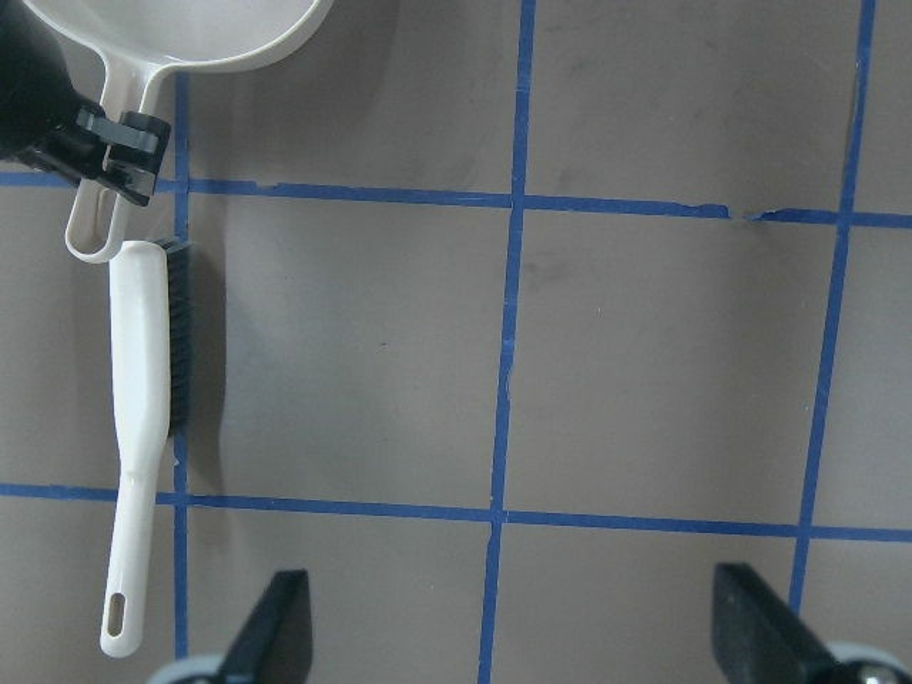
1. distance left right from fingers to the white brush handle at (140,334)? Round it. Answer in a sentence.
The left/right gap between the gripper fingers and the white brush handle at (140,334) measures 22 cm left.
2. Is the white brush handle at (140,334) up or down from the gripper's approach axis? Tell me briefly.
You'd move up.
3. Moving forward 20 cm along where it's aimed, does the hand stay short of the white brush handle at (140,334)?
Yes.
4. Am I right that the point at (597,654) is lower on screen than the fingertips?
Yes.
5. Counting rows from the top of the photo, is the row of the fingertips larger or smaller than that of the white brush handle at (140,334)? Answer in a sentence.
The row number is larger for the fingertips.
